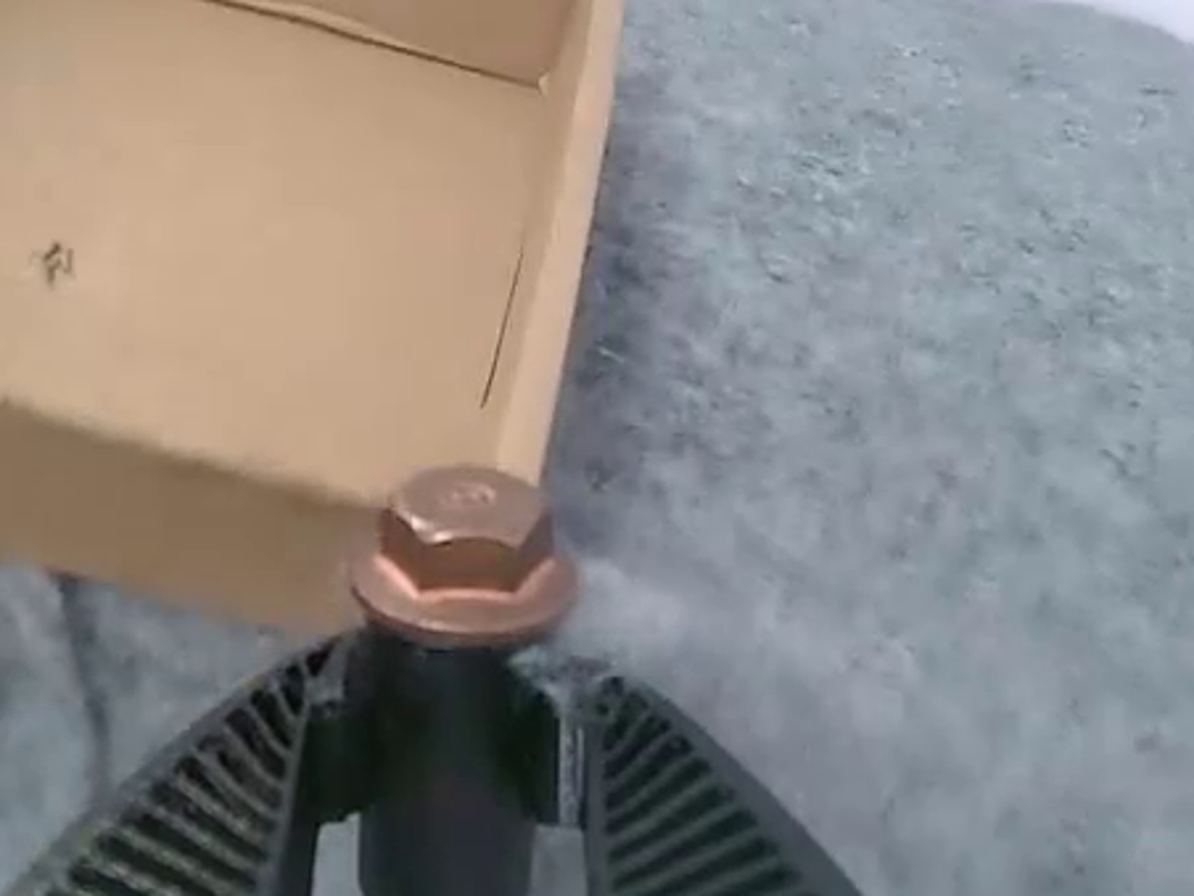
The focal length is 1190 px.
Input: How wide must the gripper open to fit around the copper bolt at [463, 569]? [inches] Just the number.
Output: 0.8
